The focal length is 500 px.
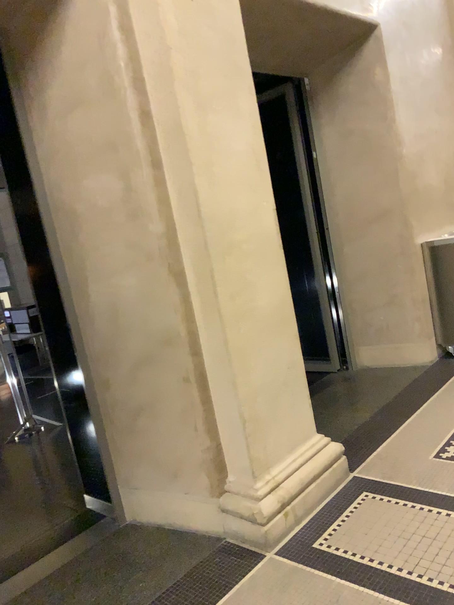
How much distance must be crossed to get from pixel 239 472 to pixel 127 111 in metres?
1.71

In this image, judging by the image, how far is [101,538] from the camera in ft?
8.46

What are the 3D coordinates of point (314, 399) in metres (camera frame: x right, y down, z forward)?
(0.71, 0.83, 4.03)

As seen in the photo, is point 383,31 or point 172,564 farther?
point 383,31

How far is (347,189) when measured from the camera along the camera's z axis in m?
4.22

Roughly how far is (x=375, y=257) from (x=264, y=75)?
5.73ft

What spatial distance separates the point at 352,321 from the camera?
4.45 metres

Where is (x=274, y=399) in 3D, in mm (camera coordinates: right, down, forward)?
(235, 502, 2443)

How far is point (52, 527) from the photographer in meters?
2.74

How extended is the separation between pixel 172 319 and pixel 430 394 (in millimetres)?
2134

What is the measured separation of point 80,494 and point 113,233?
5.66 feet

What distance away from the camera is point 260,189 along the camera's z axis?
98.3 inches

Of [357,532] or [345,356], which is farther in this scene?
[345,356]

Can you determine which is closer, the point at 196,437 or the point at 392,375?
the point at 196,437

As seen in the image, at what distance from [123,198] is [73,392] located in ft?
3.82

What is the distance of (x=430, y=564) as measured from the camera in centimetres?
194

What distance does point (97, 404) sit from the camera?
2.61m

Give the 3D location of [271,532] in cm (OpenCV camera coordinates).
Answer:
(20, 105, 223)

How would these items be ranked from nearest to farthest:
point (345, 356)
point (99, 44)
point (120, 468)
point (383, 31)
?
point (99, 44) < point (120, 468) < point (383, 31) < point (345, 356)

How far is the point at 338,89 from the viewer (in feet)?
13.4

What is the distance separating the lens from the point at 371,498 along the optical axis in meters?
2.44

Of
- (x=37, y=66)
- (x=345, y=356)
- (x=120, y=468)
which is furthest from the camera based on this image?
(x=345, y=356)

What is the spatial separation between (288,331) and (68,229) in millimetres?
1196
